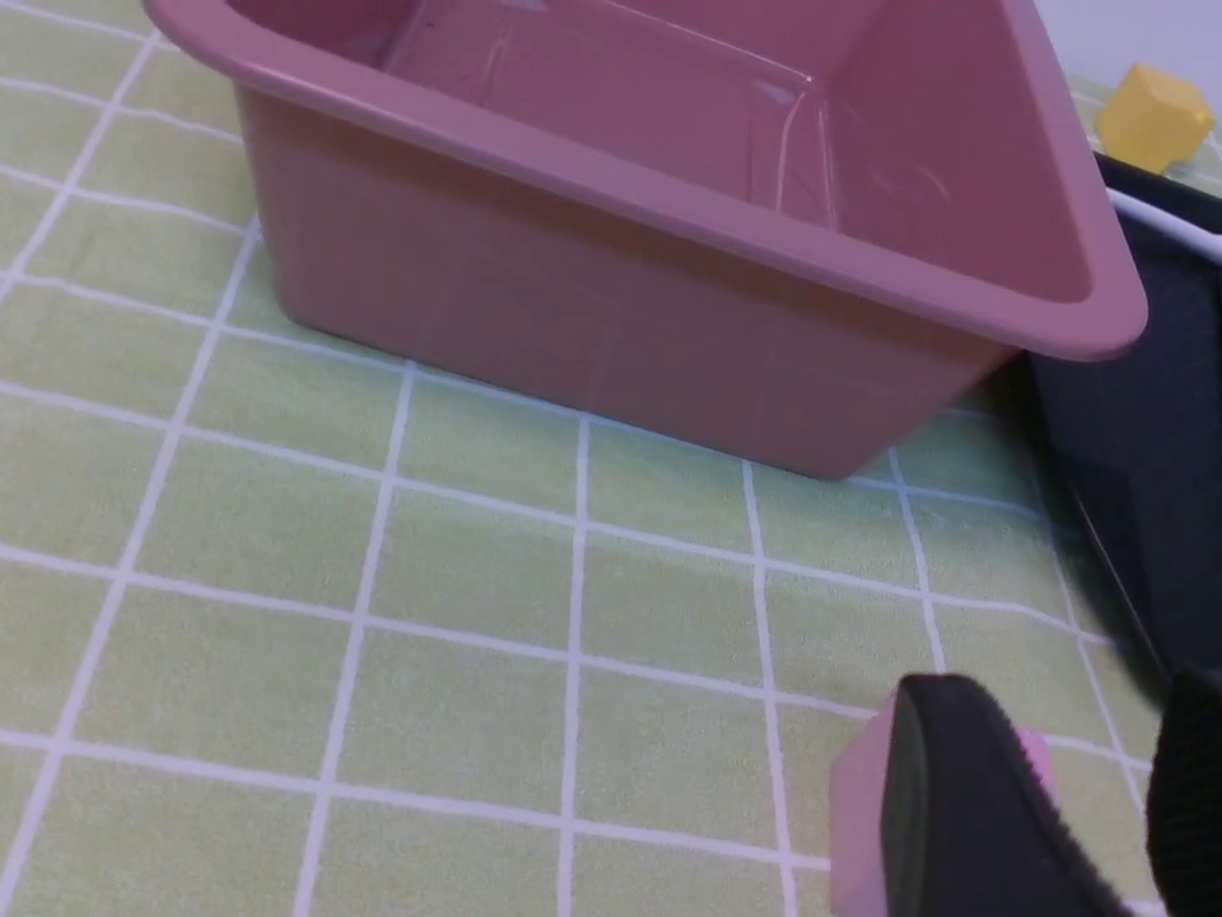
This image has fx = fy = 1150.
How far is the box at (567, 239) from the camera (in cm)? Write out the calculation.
Real size ≈ 20.7 cm
Edges: (265, 239), (1124, 239)
Size in the image = 1124 - 265 = 859 px
Distance from the camera = focal length × real size / size in the image = 1150 × 20.7 / 859 = 27.7 cm
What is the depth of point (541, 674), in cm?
25.2
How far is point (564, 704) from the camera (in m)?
0.249
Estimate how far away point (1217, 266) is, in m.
0.497
